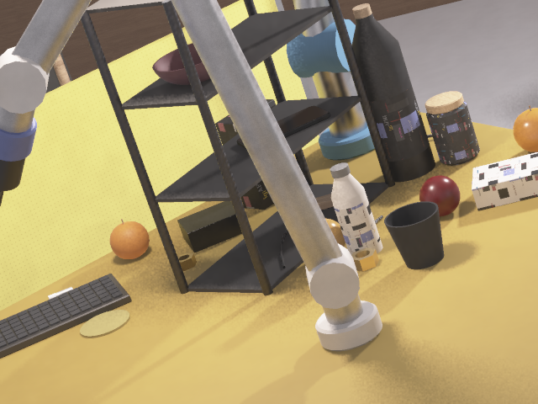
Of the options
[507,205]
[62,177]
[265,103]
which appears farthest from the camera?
[62,177]

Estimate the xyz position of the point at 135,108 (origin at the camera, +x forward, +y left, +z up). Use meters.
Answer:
(2.925, 0.211, 0.148)

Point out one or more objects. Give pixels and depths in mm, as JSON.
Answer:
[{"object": "bottle", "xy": [391, 98], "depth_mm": 3151}]

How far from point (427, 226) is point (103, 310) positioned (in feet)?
1.967

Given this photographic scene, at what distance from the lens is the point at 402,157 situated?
319.1cm

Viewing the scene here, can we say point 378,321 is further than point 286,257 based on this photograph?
No

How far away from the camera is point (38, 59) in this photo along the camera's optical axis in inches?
95.95

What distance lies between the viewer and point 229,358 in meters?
2.770

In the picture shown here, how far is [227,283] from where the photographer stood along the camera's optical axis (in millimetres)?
3025

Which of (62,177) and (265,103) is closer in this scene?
(265,103)

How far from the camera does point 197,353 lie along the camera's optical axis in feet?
9.269

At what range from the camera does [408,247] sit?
2.833m

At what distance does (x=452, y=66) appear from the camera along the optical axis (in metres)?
6.041

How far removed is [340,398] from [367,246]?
45.6cm

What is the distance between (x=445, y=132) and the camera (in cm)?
317.5

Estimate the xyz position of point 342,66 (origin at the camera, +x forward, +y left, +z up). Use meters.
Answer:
(3.330, -0.133, 0.245)

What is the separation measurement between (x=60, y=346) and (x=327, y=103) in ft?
2.026

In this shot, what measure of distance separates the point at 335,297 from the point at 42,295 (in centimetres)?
78.5
